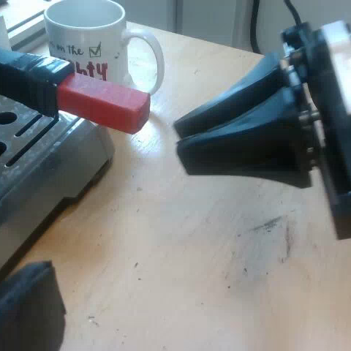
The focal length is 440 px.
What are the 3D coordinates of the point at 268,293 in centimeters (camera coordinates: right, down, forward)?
(7.0, 8.8, 32.8)

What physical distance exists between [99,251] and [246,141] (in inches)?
6.93

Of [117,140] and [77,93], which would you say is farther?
[117,140]

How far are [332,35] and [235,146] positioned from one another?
0.071 meters

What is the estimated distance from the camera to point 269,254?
357 millimetres

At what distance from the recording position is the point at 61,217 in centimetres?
37.9

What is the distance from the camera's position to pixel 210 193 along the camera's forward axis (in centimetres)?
40.9

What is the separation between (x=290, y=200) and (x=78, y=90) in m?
0.237

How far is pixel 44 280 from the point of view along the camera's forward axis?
0.364 feet

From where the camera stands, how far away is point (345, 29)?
0.216 m

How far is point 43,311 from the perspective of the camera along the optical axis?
0.359ft

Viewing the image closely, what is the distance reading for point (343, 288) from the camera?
333mm

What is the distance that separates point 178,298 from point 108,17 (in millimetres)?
322

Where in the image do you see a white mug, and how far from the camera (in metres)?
(86,40), 0.444 metres

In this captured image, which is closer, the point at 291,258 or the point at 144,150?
the point at 291,258

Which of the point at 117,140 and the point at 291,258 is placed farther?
the point at 117,140

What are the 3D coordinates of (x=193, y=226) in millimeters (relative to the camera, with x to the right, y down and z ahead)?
(15, 44, 377)

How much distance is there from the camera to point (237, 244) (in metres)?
0.363

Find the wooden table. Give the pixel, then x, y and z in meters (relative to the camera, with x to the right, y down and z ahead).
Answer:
[203, 241], at (0.023, 0.055, 0.364)

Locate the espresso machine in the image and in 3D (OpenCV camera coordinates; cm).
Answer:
[50,183], at (-9.6, 0.7, 34.7)
